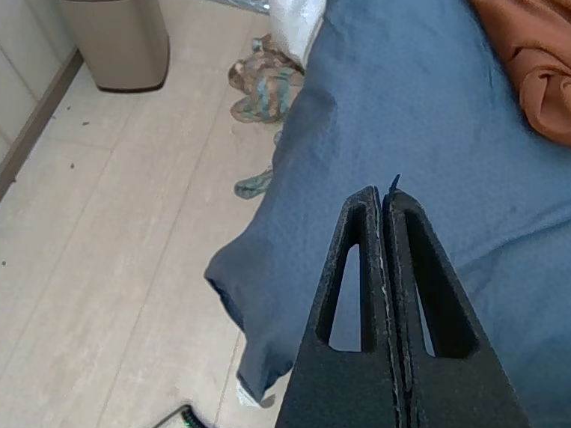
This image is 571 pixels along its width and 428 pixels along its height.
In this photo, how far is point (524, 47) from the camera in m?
0.412

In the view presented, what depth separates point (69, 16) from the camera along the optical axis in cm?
93.6

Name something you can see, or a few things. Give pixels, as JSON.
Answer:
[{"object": "floor", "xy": [127, 214]}]

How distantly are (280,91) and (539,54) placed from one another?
0.775 meters

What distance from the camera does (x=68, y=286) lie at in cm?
92.0

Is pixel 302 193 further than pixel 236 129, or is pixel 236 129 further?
pixel 236 129

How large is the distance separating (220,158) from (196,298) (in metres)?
0.311

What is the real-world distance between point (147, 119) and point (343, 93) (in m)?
0.733

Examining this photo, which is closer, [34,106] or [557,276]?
[557,276]

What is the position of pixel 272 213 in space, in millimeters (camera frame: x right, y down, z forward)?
(-10, 0, 414)

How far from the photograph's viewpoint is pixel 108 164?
1.037 metres

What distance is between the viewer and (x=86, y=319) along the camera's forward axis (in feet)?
2.944

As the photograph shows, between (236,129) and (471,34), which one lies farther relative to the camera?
(236,129)

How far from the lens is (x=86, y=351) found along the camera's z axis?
88.0 cm

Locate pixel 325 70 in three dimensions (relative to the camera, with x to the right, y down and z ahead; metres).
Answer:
(0.038, -0.133, 0.451)

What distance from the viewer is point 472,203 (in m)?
0.368

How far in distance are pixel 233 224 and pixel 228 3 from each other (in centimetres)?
60.9

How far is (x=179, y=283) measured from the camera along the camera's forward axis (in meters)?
0.938
